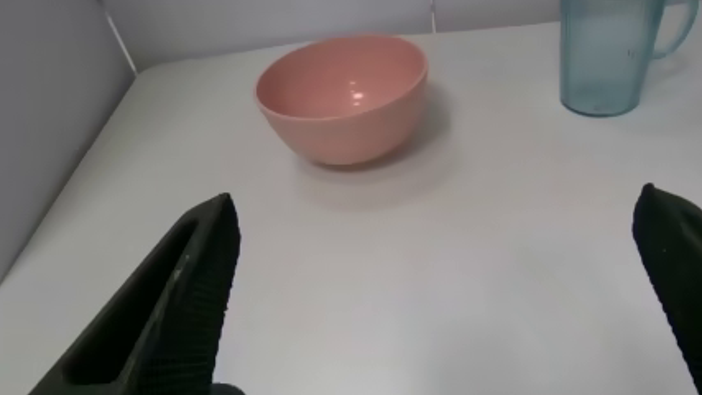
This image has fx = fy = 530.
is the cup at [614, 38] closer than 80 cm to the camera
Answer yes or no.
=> yes
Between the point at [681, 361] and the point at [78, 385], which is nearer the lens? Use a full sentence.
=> Of the point at [78, 385] and the point at [681, 361], the one in front from the camera's view is the point at [78, 385].
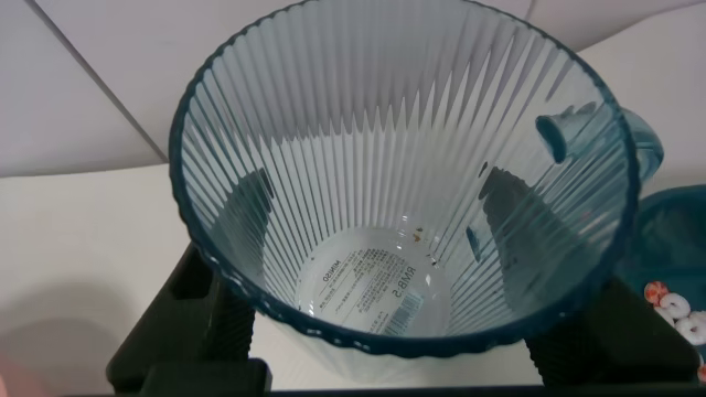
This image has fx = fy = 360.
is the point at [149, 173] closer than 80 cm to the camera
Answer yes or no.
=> yes
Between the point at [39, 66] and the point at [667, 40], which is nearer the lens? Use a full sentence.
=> Of the point at [667, 40] and the point at [39, 66], the one in front from the camera's view is the point at [39, 66].
